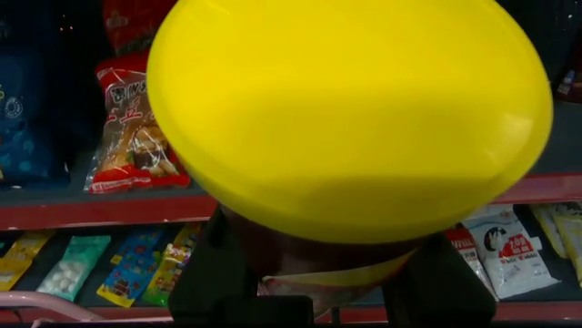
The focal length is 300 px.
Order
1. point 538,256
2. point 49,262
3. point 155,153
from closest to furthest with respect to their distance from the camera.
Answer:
point 155,153 < point 538,256 < point 49,262

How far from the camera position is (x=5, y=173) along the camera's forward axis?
477mm

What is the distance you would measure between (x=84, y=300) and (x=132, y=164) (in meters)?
0.547

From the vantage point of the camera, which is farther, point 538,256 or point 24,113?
point 538,256

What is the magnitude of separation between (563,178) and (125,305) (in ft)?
2.889

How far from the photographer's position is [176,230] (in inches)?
33.33

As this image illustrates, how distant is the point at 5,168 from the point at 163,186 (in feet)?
0.932

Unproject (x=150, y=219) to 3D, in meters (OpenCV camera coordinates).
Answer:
(-0.205, 0.072, 0.422)

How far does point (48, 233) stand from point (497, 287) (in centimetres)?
124.2

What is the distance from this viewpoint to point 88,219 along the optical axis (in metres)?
0.445

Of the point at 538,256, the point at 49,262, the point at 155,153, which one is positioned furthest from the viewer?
the point at 49,262

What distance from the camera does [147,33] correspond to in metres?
0.535

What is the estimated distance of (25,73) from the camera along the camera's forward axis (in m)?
0.488

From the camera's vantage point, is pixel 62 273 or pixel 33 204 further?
pixel 62 273

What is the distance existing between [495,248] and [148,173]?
74.5 cm

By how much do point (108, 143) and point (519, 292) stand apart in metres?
0.857

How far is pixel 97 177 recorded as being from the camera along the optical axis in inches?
17.70

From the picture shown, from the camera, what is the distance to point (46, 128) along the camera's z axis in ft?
1.666

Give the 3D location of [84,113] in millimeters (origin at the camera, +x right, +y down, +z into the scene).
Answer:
(-424, -113, 591)

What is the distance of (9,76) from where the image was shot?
483mm

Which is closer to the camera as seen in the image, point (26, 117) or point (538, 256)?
point (26, 117)

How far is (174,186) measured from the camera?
427 mm

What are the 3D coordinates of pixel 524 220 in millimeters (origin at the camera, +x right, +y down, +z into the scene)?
(567, 127, 713)
